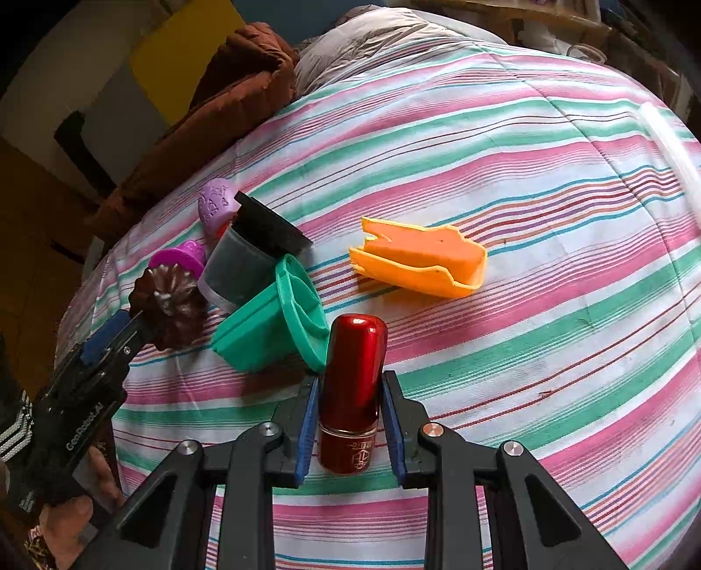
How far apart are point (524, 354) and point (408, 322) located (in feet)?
0.21

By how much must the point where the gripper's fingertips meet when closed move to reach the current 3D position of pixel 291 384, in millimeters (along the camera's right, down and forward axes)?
(-35, 8, 20)

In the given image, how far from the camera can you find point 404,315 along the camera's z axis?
0.461ft

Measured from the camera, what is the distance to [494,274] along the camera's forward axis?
0.422ft

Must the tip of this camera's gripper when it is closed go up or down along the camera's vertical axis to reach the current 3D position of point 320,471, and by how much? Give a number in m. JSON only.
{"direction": "down", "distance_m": 0.052}

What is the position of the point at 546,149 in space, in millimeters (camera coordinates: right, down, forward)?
(146, -117, 135)

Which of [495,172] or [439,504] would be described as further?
[495,172]

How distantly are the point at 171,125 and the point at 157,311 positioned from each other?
851mm

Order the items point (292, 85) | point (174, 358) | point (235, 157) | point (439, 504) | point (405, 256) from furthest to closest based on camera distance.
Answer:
point (235, 157) → point (292, 85) → point (174, 358) → point (405, 256) → point (439, 504)

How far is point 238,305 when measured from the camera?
149mm

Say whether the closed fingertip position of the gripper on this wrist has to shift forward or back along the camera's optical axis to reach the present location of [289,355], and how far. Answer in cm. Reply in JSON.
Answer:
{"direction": "forward", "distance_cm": 2.5}

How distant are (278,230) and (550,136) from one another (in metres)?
0.22

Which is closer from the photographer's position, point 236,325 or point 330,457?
point 330,457

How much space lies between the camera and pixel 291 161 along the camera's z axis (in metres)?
0.22

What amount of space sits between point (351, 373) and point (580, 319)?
12.2cm

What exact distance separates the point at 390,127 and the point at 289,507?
0.29 m

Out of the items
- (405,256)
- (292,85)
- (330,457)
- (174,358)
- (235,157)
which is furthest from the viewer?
(235,157)

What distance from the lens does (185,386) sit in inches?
6.99

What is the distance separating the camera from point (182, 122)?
0.819ft

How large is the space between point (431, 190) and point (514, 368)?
4.71 inches

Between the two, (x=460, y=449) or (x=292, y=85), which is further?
(x=292, y=85)

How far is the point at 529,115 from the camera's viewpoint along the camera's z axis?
14.7cm

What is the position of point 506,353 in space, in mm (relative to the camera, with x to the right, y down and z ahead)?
(76, 23, 114)

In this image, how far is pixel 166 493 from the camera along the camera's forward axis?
0.05 metres

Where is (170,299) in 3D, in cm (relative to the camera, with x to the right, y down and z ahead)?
(-12.0, -0.5, 15.1)

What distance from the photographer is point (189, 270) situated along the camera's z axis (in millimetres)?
167

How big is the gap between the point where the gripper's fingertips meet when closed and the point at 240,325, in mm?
64
